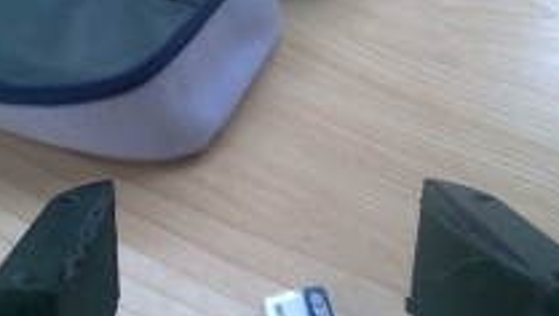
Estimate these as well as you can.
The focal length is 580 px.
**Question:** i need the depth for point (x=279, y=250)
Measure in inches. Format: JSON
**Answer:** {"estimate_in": 6.9}

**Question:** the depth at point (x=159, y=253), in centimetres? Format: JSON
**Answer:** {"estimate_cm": 17.4}

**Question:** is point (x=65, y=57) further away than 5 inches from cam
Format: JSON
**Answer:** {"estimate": true}

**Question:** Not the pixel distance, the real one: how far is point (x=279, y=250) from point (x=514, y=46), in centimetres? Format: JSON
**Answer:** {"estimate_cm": 13.0}

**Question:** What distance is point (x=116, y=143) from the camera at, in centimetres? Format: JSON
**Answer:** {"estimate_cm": 17.9}

